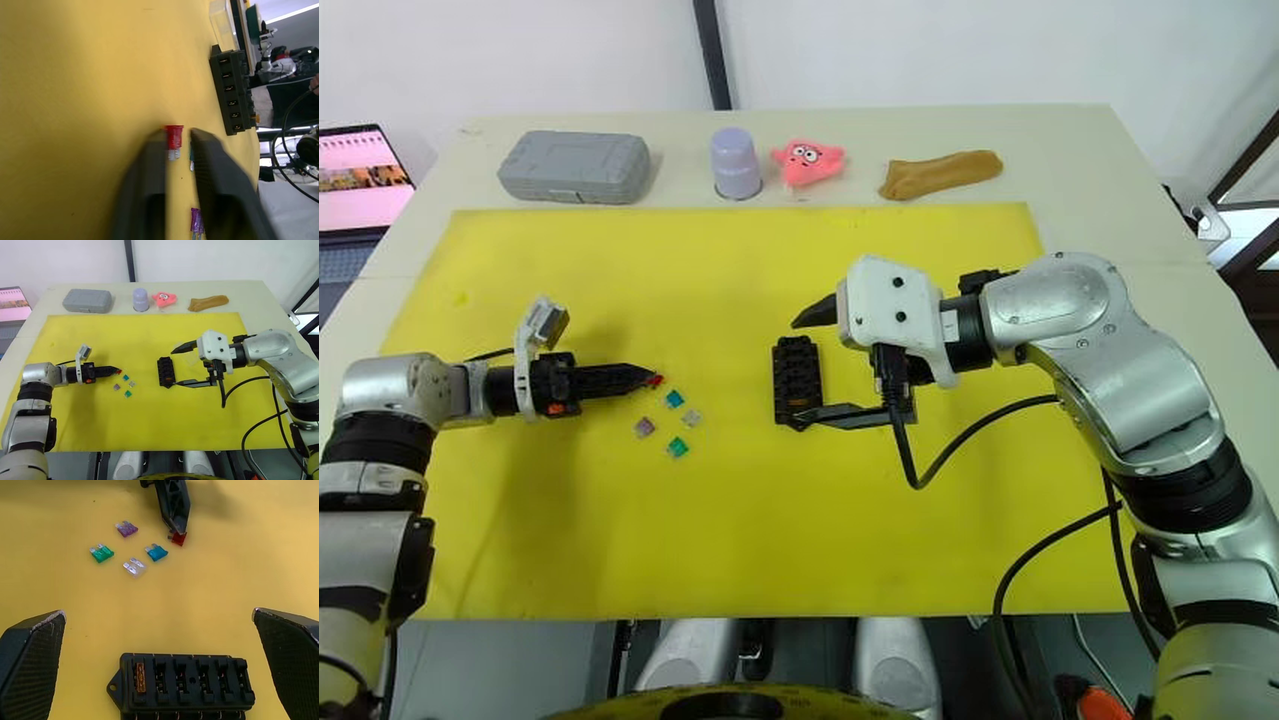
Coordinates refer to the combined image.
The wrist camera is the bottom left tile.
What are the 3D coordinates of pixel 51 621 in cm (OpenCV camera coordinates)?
(-3.5, 0.7, 9.0)

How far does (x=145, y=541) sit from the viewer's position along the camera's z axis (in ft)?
0.912

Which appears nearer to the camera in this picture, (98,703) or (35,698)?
(35,698)

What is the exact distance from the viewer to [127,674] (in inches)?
7.40

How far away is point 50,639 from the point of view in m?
0.086

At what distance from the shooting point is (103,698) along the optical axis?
195mm

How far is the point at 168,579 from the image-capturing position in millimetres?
263

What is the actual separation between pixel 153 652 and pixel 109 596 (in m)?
0.059

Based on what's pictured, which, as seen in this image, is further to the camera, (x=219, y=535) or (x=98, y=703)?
(x=219, y=535)

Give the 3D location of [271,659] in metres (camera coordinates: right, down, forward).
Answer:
(0.038, 0.020, 0.099)

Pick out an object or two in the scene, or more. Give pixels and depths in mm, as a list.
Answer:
- teal fuse (155, 552): 272 mm
- orange fuse (138, 677): 185 mm

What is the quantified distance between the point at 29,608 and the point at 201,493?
0.790ft

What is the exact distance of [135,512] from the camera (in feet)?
0.962

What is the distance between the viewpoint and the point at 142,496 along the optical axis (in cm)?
30.8

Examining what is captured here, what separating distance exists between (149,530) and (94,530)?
0.186 ft

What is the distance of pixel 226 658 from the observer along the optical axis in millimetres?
211

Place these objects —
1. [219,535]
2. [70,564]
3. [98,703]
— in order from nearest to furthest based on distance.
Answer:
1. [98,703]
2. [70,564]
3. [219,535]

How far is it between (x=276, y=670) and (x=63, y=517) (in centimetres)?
23.7
